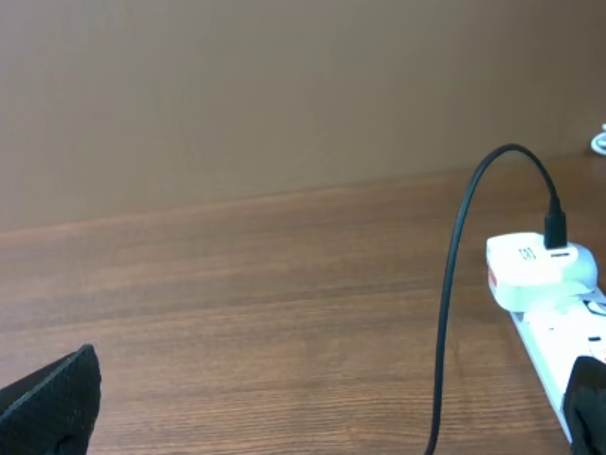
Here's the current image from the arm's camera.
Q: How far is the white adapter at 542,281 laterally from where the fingertips are?
A. 138 mm to the left
B. 138 mm to the right
A: B
Q: In the approach direction, what's the distance between the fingertips and the white adapter at 542,281?
A. 415 mm
B. 200 mm
A: B
